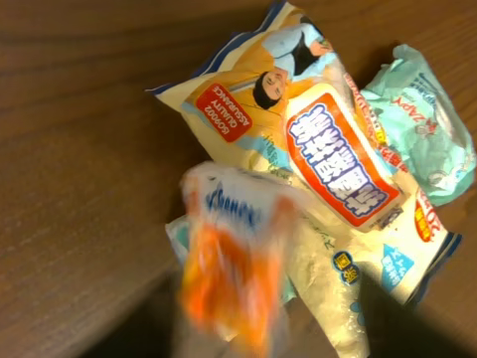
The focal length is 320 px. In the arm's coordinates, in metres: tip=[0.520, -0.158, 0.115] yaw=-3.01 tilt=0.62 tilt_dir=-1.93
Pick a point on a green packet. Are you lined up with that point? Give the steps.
Green packet: pixel (405, 95)
Spot straight below the gripper: (199, 250)
Error right in the image ≈ 0.151 m
Error up in the image ≈ 0.115 m
Image right, in the arm's axes = (cos(yaw), sin(yaw)) = (cos(-3.01), sin(-3.01)) = (-0.991, -0.131)
Image up, in the arm's axes = (-sin(yaw), cos(yaw)) = (0.131, -0.991)
Move = error right × image right + error up × image up = 0.151 × (-0.991, -0.131) + 0.115 × (0.131, -0.991) = (-0.135, -0.134) m
Goal = tip + move = (0.520, -0.158) + (-0.135, -0.134) = (0.385, -0.292) m
Length of the move = √((-0.135)² + (-0.134)²) = 0.190 m
Lined up (within 0.02 m)? 0.190 ≥ 0.02, so no
